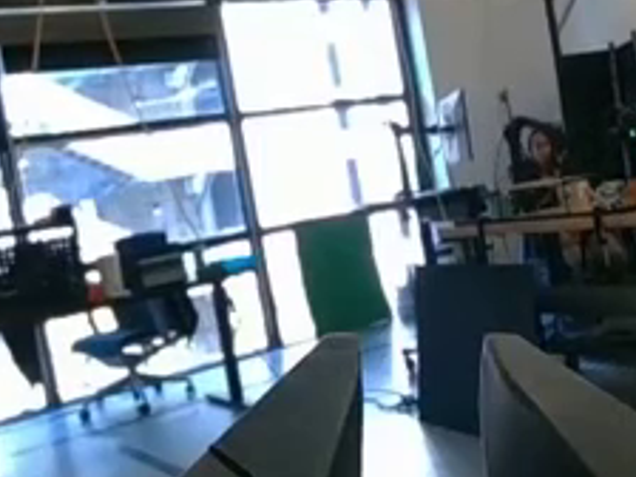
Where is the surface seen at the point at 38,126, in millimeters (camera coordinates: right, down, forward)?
(-1160, -469, 3916)

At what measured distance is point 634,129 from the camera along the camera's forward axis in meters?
3.09

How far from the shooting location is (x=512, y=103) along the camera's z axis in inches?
170.80

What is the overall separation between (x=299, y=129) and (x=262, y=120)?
183 mm

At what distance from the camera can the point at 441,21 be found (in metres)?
4.30

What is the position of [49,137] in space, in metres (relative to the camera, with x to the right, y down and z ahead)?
(-1.121, -0.425, 3.946)

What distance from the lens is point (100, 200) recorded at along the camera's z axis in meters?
4.02

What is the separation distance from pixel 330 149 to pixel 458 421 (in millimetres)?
1878

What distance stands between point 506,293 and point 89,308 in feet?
4.17

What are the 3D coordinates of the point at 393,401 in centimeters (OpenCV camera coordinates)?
(26.8, 57.2, 326.3)

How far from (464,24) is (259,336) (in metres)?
1.73

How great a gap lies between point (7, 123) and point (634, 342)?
2566 mm

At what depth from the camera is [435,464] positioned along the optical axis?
2563 millimetres

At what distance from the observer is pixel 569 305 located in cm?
301.5

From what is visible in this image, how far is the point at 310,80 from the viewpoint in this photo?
4420 mm

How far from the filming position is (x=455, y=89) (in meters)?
4.30

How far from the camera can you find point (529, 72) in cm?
435.7
